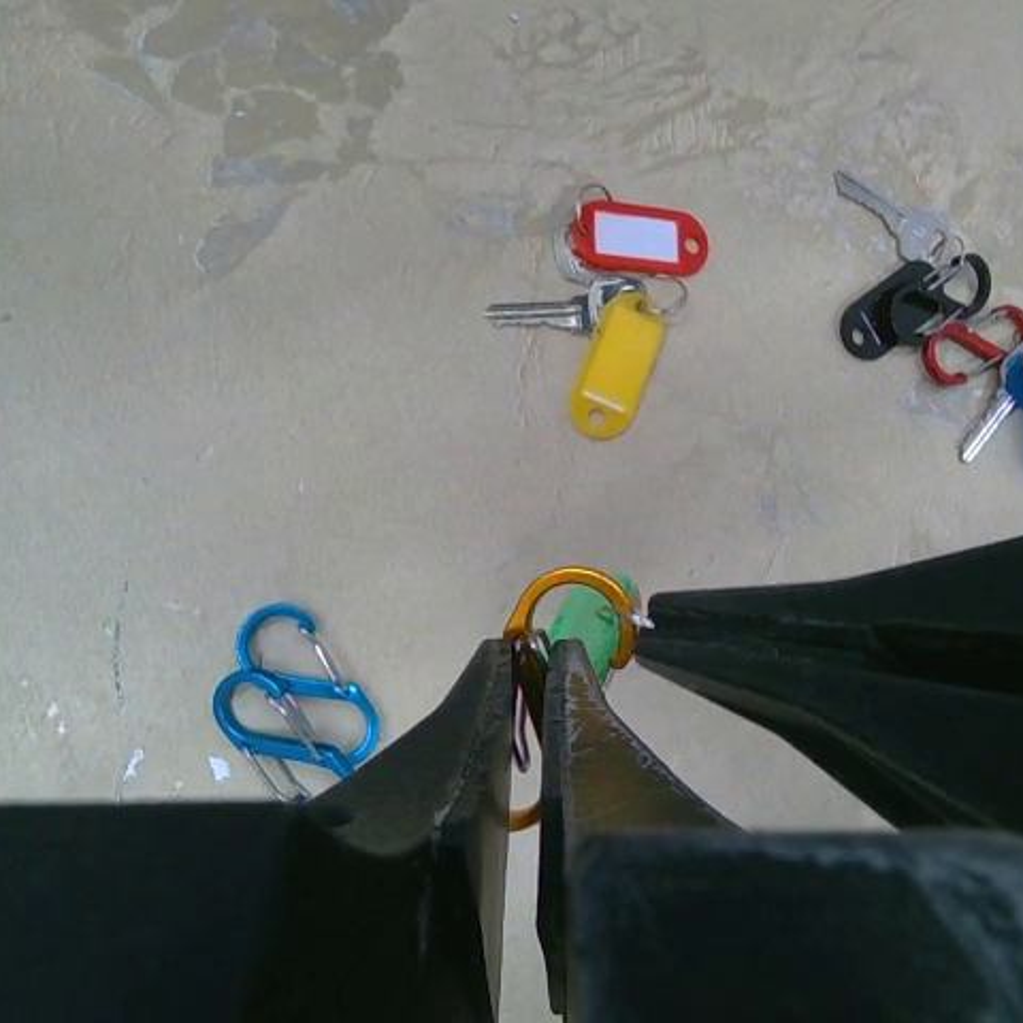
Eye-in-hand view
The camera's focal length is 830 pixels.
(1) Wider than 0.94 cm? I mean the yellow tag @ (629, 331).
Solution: Yes
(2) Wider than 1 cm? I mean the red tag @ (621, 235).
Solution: Yes
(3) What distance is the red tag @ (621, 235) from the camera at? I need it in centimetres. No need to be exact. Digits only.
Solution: 27
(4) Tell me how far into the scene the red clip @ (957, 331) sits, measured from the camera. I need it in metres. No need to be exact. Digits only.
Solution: 0.31
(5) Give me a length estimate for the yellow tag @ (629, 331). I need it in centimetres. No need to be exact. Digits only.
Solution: 5
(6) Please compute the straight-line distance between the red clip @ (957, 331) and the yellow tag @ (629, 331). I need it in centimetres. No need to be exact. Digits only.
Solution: 13
